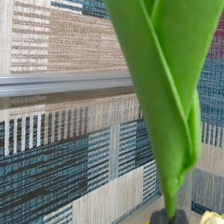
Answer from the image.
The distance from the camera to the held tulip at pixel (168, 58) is 71 millimetres.
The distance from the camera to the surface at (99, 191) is 694 millimetres.
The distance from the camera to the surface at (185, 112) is 77 millimetres.
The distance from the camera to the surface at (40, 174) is 569 millimetres.
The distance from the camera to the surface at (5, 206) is 535 millimetres.
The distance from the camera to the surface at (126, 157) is 748 millimetres.
